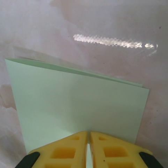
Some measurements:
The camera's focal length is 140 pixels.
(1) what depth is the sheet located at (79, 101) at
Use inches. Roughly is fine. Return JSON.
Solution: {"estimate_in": 3}
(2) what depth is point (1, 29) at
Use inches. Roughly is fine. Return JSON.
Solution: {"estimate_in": 4}
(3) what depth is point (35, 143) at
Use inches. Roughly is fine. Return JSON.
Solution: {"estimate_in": 5}
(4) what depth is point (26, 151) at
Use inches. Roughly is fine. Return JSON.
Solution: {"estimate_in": 6}
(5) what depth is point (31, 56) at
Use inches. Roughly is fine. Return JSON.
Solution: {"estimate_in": 4}
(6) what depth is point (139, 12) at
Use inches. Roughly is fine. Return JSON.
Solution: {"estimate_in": 2}
